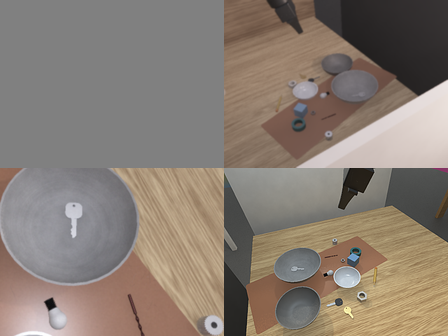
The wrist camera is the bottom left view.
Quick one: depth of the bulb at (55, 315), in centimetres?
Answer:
41.6 centimetres.
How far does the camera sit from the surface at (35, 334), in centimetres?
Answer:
39.8 centimetres.
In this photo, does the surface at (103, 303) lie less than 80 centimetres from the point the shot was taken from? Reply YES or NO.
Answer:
YES.
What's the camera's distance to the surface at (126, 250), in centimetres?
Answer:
43.1 centimetres.
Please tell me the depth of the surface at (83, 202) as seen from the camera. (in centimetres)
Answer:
48.2 centimetres.
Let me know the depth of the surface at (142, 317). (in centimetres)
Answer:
46.1 centimetres.
